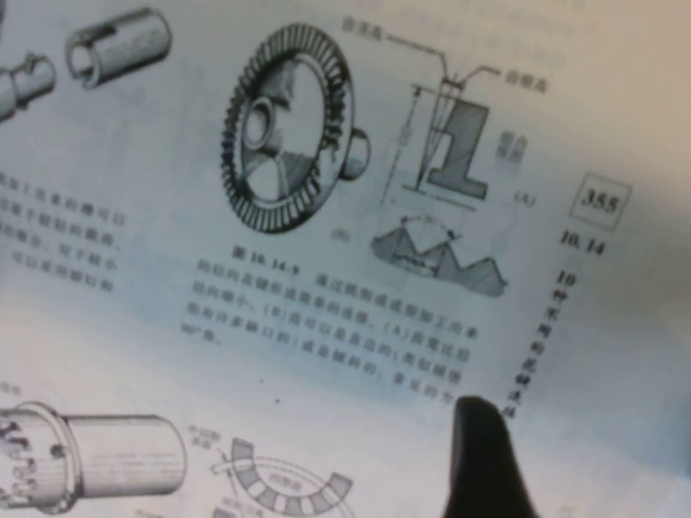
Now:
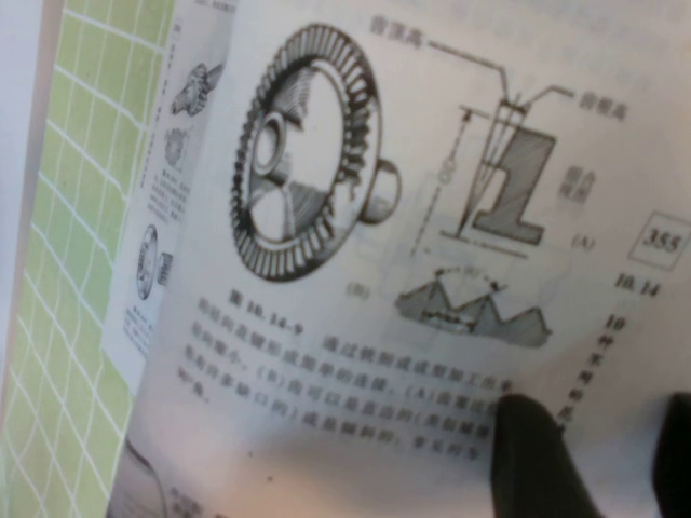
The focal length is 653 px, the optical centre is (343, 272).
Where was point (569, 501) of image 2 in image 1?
on the gripper
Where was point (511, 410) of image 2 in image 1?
on the gripper
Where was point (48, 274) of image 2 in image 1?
out of view
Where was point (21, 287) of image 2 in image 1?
out of view
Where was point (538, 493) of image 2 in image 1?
on the gripper
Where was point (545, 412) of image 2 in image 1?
on the gripper
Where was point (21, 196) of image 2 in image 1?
out of view
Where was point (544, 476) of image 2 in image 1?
on the gripper
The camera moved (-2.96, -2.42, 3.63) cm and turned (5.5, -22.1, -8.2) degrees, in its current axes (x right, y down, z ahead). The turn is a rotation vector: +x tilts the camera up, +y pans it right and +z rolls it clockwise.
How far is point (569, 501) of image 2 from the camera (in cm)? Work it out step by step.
Match in image 1: it moves with the camera, so can't triangulate
Depth by eye ≈ 8.5 cm
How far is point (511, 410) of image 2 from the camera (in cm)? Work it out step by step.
Match in image 1: it moves with the camera, so can't triangulate
Depth by eye ≈ 10.9 cm
